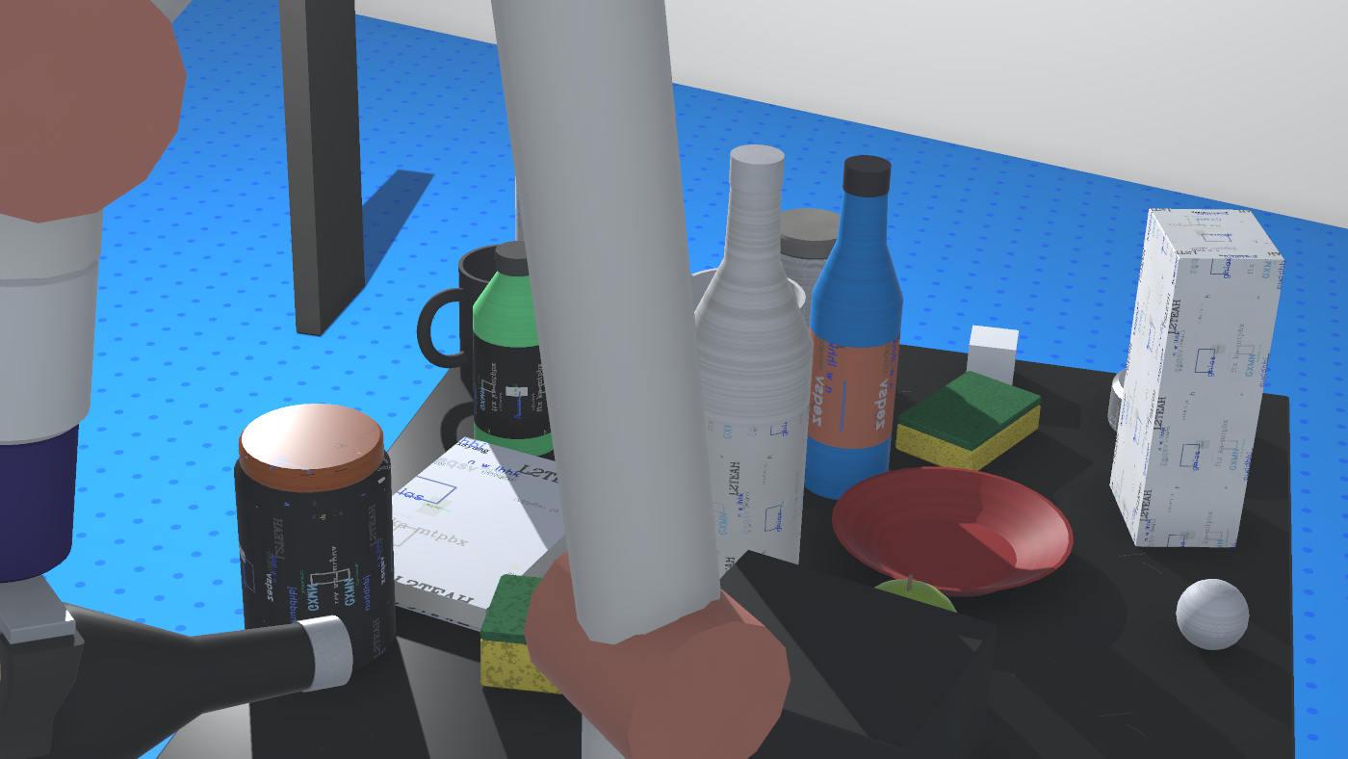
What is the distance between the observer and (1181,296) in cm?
134.6

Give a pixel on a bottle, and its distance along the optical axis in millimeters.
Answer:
[509,360], 1473 millimeters

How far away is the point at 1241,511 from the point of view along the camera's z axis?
55.86 inches

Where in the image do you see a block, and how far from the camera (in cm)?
(993,353), 160.9 cm

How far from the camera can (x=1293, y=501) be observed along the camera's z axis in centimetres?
293.7

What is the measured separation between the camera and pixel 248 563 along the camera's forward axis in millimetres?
1247

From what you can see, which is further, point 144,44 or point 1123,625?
point 1123,625

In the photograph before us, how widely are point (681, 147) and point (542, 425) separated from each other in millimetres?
2569

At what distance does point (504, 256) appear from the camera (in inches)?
57.41

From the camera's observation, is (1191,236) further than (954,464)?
No

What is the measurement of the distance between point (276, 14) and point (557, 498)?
11.208 ft

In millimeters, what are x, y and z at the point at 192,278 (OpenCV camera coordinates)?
(-762, -159, 3453)

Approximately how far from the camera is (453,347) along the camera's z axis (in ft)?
10.72

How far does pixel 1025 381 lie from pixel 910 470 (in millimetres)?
212

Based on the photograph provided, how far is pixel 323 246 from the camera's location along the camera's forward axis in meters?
3.24

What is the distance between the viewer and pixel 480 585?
1.33 meters

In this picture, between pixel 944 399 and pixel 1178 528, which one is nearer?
pixel 1178 528

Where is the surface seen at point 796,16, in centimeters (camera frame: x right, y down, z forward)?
(23.3, -68.9, 414.9)

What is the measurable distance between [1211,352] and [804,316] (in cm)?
30.0
